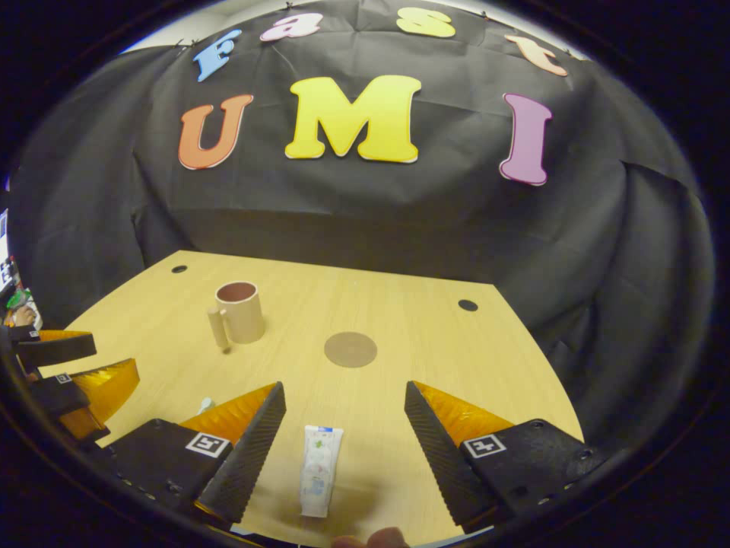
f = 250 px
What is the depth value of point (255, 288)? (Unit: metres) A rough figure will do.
Approximately 0.37 m
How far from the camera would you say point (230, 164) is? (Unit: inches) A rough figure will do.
Approximately 24 in
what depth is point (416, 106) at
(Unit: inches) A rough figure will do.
Approximately 19 in
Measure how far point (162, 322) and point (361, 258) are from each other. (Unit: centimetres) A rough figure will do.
Approximately 54 cm
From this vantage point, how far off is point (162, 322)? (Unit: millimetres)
Approximately 367 mm
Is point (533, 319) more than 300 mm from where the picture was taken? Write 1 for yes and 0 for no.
1
